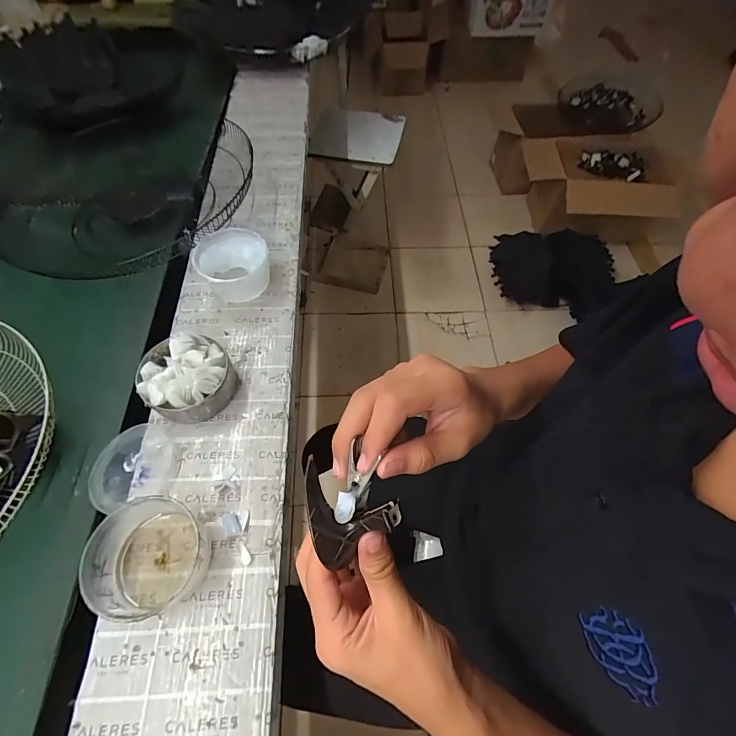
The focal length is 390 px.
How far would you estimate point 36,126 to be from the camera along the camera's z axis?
1.009 meters

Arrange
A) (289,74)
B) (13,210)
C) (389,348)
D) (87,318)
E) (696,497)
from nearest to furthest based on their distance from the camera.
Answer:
(696,497), (87,318), (13,210), (289,74), (389,348)

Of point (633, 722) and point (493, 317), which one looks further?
point (493, 317)

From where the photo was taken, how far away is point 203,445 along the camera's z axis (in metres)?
0.532

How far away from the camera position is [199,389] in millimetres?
501

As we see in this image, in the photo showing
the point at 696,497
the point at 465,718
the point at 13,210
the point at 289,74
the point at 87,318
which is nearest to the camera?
the point at 696,497

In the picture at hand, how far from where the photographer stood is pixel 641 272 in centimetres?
187.3

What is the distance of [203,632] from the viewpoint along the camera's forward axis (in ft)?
1.397

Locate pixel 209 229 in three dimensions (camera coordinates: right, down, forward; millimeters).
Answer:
(-264, -231, 646)

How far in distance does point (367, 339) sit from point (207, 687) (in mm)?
1371

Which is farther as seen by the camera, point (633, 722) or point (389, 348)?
point (389, 348)

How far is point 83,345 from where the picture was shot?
69.5cm

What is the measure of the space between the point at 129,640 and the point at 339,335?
1313 millimetres

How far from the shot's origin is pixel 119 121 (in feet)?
3.138

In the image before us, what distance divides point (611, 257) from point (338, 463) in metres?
2.106

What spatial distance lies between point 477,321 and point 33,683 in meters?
1.672

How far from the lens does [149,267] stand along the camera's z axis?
2.133 feet

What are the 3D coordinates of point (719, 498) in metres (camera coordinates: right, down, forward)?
(0.158, 0.059, 0.174)

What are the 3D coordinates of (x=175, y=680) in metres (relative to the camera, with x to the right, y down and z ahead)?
(-0.201, 0.326, 0.405)

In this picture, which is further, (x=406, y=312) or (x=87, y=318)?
(x=406, y=312)

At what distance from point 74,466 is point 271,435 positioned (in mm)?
272

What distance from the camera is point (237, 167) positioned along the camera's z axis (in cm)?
81.9

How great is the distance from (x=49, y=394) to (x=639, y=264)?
7.547ft
